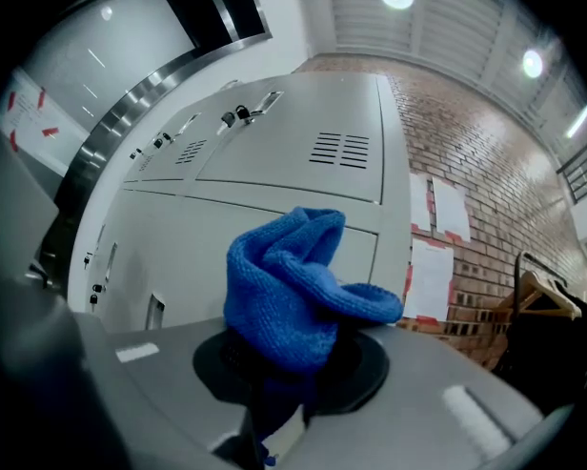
nearer the camera, the spot at pixel column 349, row 303 or the spot at pixel column 341, row 125	The spot at pixel column 349, row 303.
sensor-to-spot at pixel column 247, row 255 distance	71 mm.
sensor-to-spot at pixel column 364, row 236 distance	115 mm.
the spot at pixel column 286, row 149 to the spot at pixel column 204, row 268 depth separation	33 mm.
range the spot at pixel column 286, row 149 to the spot at pixel column 341, row 125	89 mm.
